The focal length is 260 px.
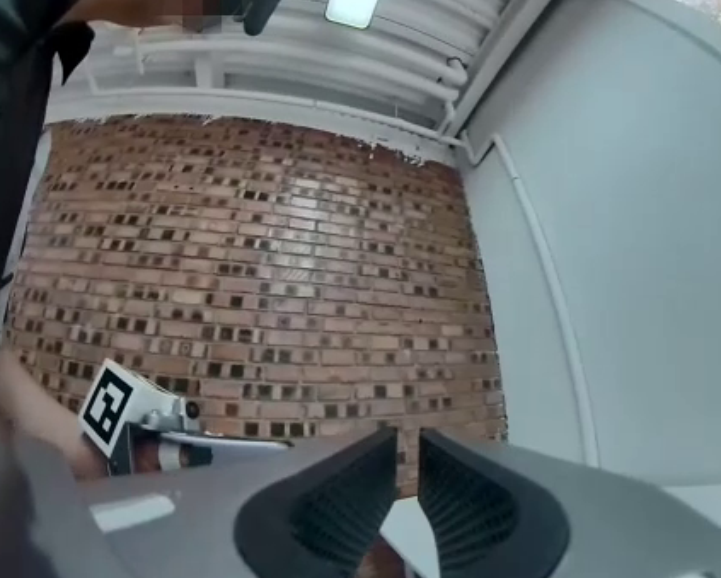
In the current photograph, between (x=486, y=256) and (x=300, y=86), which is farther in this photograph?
(x=300, y=86)

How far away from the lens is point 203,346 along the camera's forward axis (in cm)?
80.4

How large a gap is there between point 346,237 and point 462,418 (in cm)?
88.3

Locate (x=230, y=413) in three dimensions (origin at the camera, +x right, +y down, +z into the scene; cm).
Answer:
(-41.9, 38.0, 74.2)

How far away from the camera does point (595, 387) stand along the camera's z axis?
558mm

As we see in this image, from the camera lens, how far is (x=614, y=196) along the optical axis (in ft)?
1.803

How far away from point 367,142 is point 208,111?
0.931 metres

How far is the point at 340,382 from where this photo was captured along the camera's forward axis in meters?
0.854

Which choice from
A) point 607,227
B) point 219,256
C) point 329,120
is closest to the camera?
point 607,227

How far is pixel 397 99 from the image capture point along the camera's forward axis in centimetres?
156.8

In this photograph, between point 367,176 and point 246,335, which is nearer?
point 246,335

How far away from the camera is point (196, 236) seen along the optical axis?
3.129 feet

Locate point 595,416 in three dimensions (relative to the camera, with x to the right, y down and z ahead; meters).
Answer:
(0.713, 0.399, 0.535)

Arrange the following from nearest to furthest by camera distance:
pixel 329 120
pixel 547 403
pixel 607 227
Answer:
pixel 607 227 → pixel 547 403 → pixel 329 120

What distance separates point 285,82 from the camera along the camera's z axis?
4.986 ft

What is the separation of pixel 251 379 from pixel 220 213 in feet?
2.181

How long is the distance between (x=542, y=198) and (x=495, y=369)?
0.768 m

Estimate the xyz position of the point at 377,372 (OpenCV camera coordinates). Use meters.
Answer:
(0.056, 0.300, 0.896)

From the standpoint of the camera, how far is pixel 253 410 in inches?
29.96

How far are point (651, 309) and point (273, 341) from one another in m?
1.162

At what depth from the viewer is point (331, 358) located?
88.2 cm

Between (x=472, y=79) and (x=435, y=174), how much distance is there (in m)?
0.639

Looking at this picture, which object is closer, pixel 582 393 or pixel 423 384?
pixel 582 393
